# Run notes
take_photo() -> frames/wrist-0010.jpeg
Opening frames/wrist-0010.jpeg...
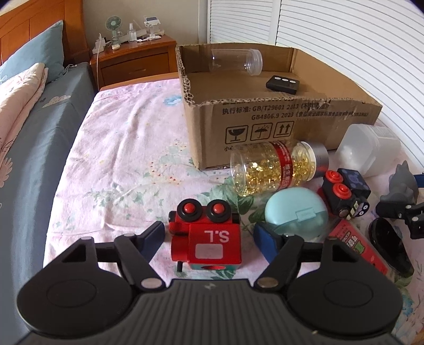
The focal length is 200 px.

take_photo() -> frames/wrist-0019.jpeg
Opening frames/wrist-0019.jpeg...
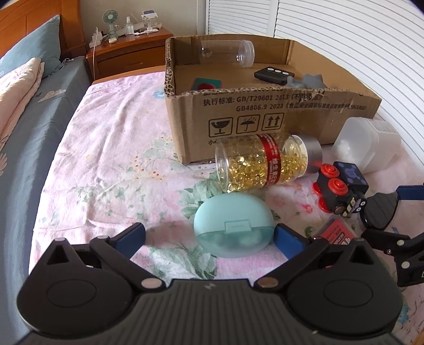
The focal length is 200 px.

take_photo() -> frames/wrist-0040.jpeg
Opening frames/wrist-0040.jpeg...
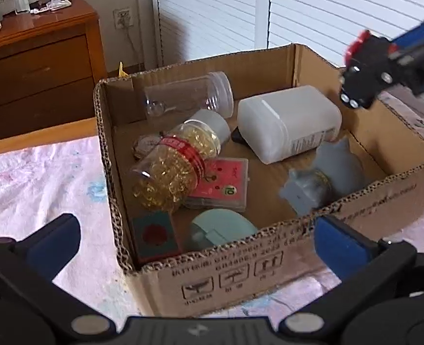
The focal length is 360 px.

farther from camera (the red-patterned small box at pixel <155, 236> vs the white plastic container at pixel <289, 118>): the white plastic container
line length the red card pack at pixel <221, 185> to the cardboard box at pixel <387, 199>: 13.5cm
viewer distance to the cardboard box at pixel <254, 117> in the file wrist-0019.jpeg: 15.5cm
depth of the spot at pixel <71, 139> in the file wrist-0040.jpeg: 40.7cm
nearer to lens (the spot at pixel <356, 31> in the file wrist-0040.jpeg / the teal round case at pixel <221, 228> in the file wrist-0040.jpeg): the teal round case at pixel <221, 228> in the file wrist-0040.jpeg
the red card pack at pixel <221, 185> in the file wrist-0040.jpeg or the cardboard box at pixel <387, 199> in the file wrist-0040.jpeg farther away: the red card pack
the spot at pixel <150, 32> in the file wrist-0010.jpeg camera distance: 92.0cm
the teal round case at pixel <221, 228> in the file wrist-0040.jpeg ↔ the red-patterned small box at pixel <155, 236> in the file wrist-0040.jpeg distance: 5.4cm
